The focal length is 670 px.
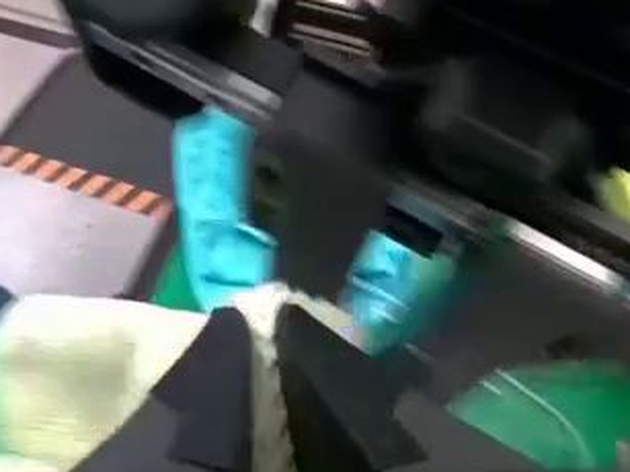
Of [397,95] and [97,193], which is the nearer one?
[397,95]

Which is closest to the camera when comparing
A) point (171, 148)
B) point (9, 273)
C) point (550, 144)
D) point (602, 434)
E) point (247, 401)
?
point (247, 401)

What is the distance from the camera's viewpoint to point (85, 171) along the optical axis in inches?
63.03

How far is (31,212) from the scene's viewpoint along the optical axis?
4.890 ft

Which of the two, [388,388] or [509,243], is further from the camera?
[509,243]

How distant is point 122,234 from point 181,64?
1.43 m

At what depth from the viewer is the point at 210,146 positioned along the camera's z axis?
1.728ft

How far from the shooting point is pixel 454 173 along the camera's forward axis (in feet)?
0.44

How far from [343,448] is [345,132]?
80mm

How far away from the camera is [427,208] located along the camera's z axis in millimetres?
135

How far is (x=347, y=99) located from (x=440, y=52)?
0.02m

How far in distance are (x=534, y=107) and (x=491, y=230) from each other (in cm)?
2.6

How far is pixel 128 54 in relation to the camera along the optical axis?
0.465ft

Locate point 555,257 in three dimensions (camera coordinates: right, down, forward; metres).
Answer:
(0.045, 0.004, 0.140)

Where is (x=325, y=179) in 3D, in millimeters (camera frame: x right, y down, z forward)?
(1, -12, 140)

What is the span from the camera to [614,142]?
13.4 cm

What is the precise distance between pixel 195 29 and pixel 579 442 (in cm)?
36.6

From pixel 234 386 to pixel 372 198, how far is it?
0.07 m

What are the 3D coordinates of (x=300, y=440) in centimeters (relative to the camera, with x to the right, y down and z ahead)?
(-0.2, 2.6, 8.5)

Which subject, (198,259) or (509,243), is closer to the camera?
(509,243)

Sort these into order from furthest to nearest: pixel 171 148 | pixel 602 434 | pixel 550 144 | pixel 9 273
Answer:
pixel 171 148
pixel 9 273
pixel 602 434
pixel 550 144

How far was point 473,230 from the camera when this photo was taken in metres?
0.14

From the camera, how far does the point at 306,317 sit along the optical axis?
10.1 centimetres
